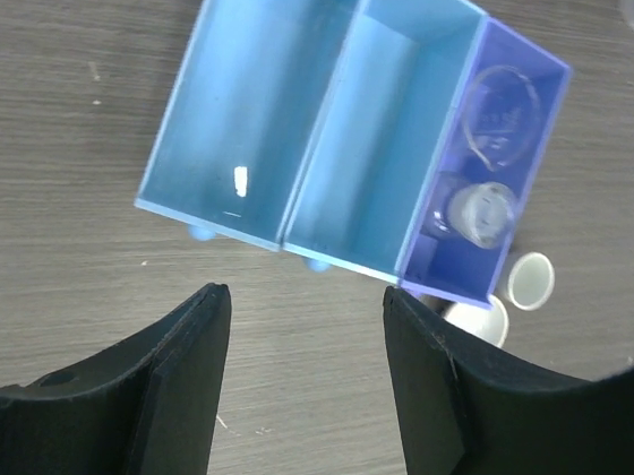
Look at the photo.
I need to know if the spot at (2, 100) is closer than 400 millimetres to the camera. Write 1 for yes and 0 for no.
1
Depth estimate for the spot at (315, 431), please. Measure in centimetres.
Approximately 34.9 centimetres
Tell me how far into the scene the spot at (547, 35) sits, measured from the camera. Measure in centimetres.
Approximately 36.2 centimetres
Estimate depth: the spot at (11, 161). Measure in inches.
Approximately 10.0 inches
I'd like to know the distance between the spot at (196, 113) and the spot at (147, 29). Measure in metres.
Approximately 0.055 metres
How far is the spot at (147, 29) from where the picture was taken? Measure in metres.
Approximately 0.266 metres
